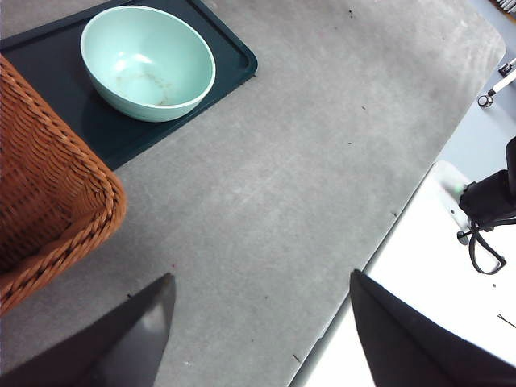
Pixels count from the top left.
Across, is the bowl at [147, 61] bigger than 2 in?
yes

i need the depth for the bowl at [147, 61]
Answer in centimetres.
Roughly 39.7 cm from the viewpoint.

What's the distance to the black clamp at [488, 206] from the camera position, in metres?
The depth is 0.469 m.

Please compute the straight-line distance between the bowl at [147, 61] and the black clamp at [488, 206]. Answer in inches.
Roughly 17.6 in.

